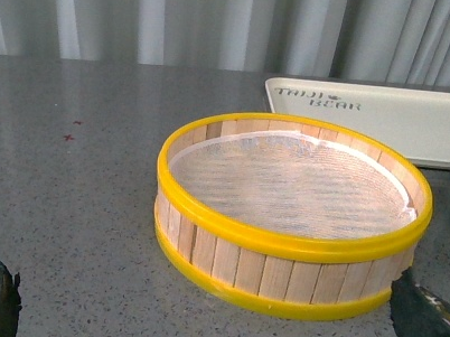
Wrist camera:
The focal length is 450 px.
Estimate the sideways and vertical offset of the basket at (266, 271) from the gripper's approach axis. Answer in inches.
right by 2.4 inches and down by 4.7 inches

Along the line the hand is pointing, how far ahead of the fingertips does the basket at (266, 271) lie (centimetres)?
15.5 centimetres

